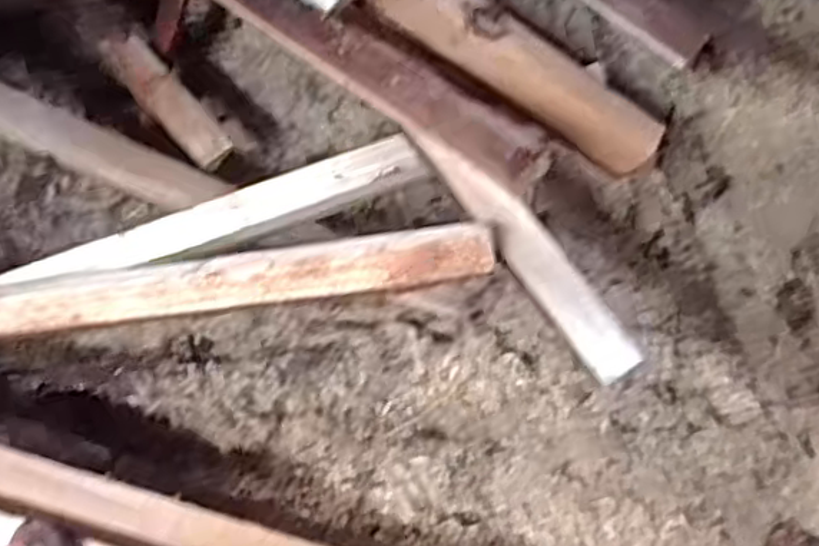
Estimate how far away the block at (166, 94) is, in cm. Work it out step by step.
Edges: (105, 38), (221, 162)
Real span: about 7.7 cm
Span in pixels = sqrt((221 - 105)^2 + (162 - 38)^2) = 170 px
Focal length: about 860 px
Depth = focal length * real span / span in pixels = 860 * 7.7 / 170 = 39.0 cm
